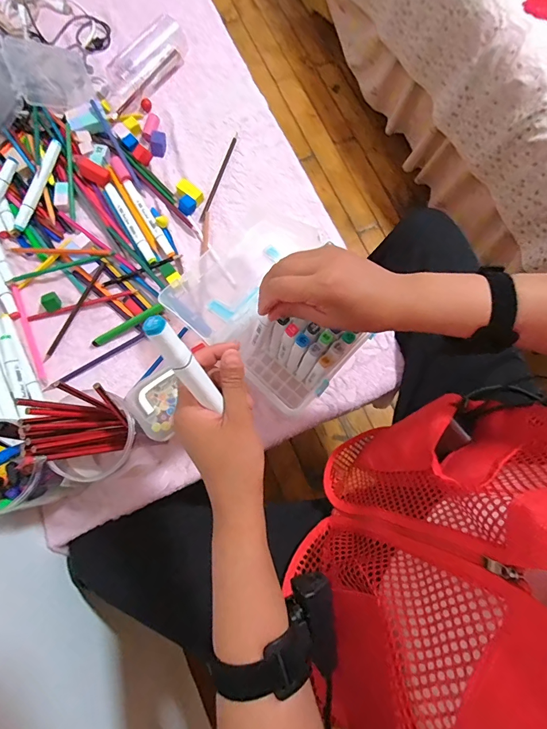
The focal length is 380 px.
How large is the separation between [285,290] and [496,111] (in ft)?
2.68

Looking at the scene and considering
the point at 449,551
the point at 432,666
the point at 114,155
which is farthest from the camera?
the point at 114,155

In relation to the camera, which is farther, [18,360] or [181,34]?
[181,34]

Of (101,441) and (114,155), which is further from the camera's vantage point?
(114,155)

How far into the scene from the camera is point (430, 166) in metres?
1.02

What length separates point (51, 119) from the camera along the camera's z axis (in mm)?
628

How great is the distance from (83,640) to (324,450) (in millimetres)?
667

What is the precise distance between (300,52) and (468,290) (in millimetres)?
1343

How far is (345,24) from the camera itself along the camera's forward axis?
3.710 ft

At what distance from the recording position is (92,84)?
2.130 ft

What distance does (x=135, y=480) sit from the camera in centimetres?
52.5

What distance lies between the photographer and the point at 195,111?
2.155 ft

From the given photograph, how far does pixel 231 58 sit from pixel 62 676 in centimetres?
95.1

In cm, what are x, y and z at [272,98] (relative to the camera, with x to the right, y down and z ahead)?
(-0.5, -86.3, 123.7)

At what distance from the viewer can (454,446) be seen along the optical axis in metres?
0.42

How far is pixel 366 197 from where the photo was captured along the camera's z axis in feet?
3.86

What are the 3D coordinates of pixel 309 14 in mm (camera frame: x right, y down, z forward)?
(123, -1179, 1283)

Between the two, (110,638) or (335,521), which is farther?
(110,638)

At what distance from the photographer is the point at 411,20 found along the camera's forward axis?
90.0 centimetres

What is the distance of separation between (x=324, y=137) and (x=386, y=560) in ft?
4.16

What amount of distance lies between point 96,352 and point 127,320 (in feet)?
0.21

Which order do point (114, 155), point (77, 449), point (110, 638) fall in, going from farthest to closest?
1. point (114, 155)
2. point (110, 638)
3. point (77, 449)

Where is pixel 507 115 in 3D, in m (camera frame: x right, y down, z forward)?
(0.484, -0.516, 0.789)
